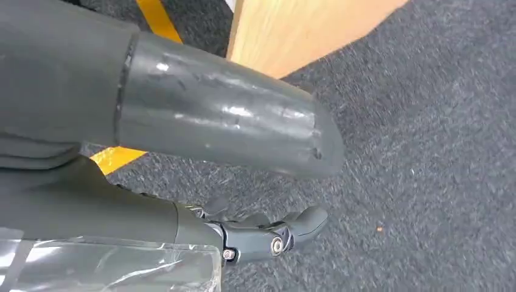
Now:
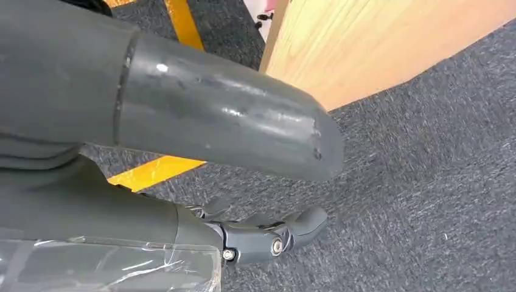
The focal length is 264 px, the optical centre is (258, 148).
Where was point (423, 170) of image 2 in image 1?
[388, 115]
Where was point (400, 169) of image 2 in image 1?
[368, 116]
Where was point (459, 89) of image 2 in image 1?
[413, 39]
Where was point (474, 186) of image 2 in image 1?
[432, 125]
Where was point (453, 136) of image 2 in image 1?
[411, 82]
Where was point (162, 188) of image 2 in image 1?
[147, 159]
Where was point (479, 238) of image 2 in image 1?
[440, 169]
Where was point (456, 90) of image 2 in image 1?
[411, 40]
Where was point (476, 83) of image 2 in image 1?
[426, 32]
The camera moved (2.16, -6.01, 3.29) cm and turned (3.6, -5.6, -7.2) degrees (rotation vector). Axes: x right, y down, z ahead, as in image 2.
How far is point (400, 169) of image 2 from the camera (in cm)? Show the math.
Match in image 1: (368, 116)
Lens distortion: small
Corrected for the turn = (368, 116) rotated by (-3.6, 5.6, 7.2) degrees = (401, 148)
Parallax in y = 148 - 169 = -21 px
Pixels from centre = 148 - 148 = 0 px
Depth = (focal length · move down - pixels from centre · move ahead) / parallax = (264 · (-6.01) - 0 · 3.29) / (-21) = (-1586.64 - 0) / (-21) = -1586.64 / (-21) = 75.6 cm
